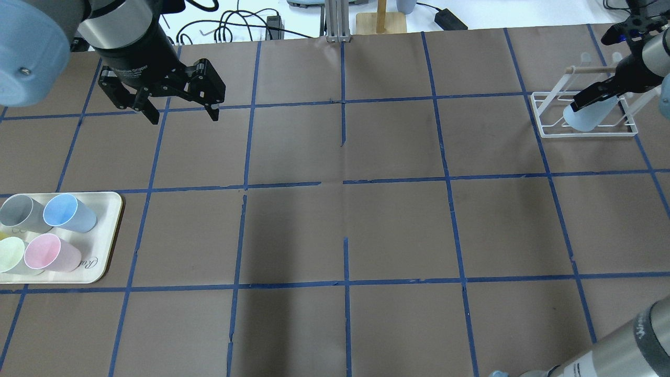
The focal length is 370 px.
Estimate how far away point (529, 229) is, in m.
0.814
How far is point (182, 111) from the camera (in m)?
0.997
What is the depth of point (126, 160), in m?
0.945
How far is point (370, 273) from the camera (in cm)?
79.3
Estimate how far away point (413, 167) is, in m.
0.893
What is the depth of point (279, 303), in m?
0.774
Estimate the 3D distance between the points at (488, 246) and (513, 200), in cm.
13.1
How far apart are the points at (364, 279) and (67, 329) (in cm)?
63.8
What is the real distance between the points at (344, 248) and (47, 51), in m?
0.643
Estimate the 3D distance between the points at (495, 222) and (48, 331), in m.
0.997
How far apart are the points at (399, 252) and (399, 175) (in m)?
0.190
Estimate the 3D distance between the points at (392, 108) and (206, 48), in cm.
59.0
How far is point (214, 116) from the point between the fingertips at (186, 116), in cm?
5.1
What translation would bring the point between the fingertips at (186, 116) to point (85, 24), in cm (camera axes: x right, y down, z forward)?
-1.5, -5.0, -20.1
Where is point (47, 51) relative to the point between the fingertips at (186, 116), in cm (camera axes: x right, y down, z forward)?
2.2, 1.1, -29.4
